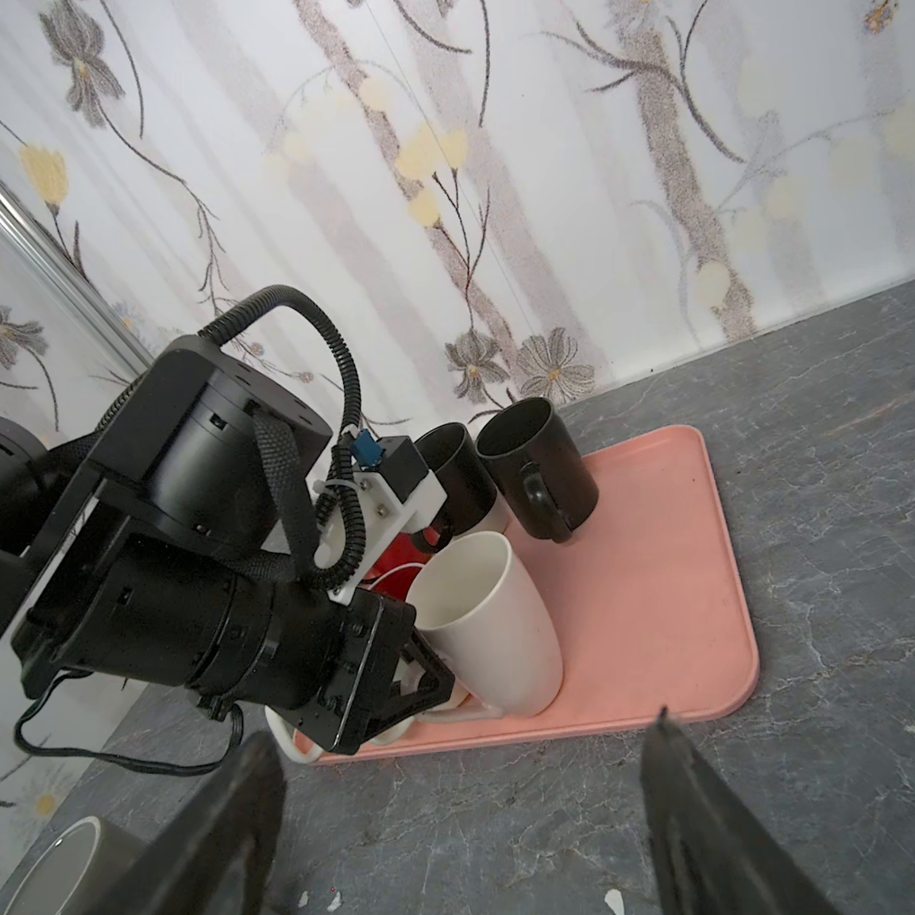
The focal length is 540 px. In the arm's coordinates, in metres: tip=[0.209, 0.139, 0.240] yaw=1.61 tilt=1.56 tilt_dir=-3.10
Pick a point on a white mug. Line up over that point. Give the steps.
White mug: at (488, 624)
Where the gripper would land: below the image
Error right in the image ≈ -0.058 m
Error up in the image ≈ 0.176 m
Image right, in the arm's axes = (cos(yaw), sin(yaw)) = (cos(1.61), sin(1.61)) = (-0.039, 0.999)
Image up, in the arm's axes = (-sin(yaw), cos(yaw)) = (-0.999, -0.039)
Move = error right × image right + error up × image up = -0.058 × (-0.039, 0.999) + 0.176 × (-0.999, -0.039) = (-0.174, -0.065) m
Target = tip + move = (0.209, 0.139) + (-0.174, -0.065) = (0.035, 0.074) m
Distance to move = √((-0.174)² + (-0.065)²) = 0.186 m
Lined up before the move (within 0.02 m)? 0.186 ≥ 0.02, so no
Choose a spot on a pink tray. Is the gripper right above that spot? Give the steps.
Pink tray: at (649, 590)
Where the gripper would land: below the image
Error right in the image ≈ 0.027 m
Error up in the image ≈ 0.243 m
Image right, in the arm's axes = (cos(yaw), sin(yaw)) = (cos(1.61), sin(1.61)) = (-0.039, 0.999)
Image up, in the arm's axes = (-sin(yaw), cos(yaw)) = (-0.999, -0.039)
Move = error right × image right + error up × image up = 0.027 × (-0.039, 0.999) + 0.243 × (-0.999, -0.039) = (-0.244, 0.017) m
Target = tip + move = (0.209, 0.139) + (-0.244, 0.017) = (-0.035, 0.156) m
Distance to move = √((-0.244)² + 0.017²) = 0.245 m
Lined up (within 0.02 m)? 0.245 ≥ 0.02, so no
